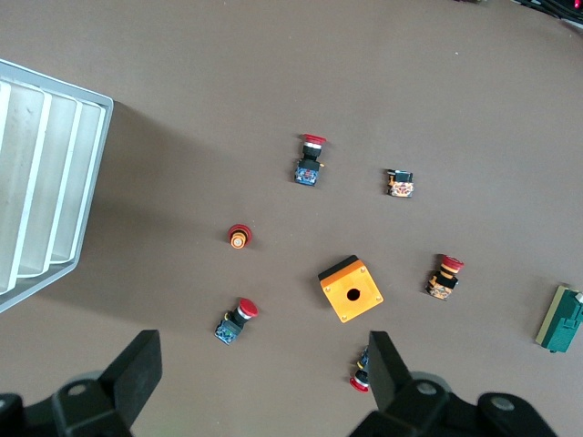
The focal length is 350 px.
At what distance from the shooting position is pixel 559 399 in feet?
2.348

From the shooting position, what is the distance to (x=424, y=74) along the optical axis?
1.868 feet

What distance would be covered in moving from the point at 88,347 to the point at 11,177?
349 mm

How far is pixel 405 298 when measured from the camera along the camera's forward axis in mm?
646

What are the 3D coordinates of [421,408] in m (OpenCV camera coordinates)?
(0.035, 0.052, 0.097)

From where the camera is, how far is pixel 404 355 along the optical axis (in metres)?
0.670

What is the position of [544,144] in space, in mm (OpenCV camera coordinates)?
(435, -136, 608)

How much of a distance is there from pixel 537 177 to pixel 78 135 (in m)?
0.745

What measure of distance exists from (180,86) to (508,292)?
26.93 inches

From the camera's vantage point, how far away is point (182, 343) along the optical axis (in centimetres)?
63.0

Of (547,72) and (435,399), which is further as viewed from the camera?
(547,72)

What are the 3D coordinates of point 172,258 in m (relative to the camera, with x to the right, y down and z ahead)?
(-0.206, 0.060, 0.598)

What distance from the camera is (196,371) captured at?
0.643 metres

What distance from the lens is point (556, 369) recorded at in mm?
701

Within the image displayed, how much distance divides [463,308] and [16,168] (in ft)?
2.371

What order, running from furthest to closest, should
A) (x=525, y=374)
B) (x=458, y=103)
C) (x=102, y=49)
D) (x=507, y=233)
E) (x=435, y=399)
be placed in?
(x=525, y=374), (x=507, y=233), (x=458, y=103), (x=102, y=49), (x=435, y=399)

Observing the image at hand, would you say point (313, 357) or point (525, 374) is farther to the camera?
point (525, 374)

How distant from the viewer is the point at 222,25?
0.533 m

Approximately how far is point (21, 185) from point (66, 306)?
276 millimetres

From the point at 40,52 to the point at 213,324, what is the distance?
50.6cm

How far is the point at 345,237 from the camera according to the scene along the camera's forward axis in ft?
2.014

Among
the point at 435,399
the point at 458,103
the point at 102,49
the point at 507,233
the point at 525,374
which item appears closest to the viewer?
the point at 435,399

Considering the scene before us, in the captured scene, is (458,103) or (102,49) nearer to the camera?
(102,49)
